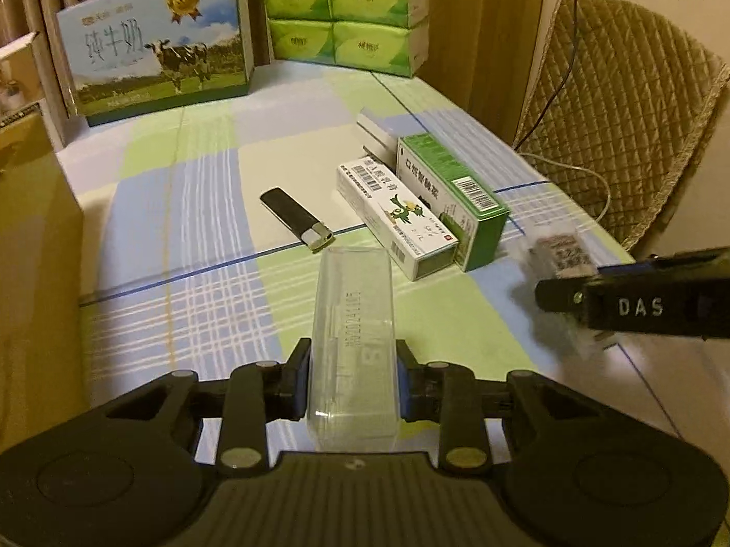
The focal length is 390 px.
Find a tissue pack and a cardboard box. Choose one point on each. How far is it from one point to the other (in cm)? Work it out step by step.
Tissue pack: pixel (394, 1), depth ≈ 47.2 cm
Cardboard box: pixel (417, 241), depth ≈ 27.8 cm
Difference across the image ≈ 35.9 cm
Depth difference = 47.2 − 27.8 = 19.4 cm
Total distance = √(difference across the image² + depth difference²) = √(35.9² + 19.4²) = 40.8 cm
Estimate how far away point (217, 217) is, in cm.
33.6
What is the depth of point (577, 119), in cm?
70.1
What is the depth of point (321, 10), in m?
0.529
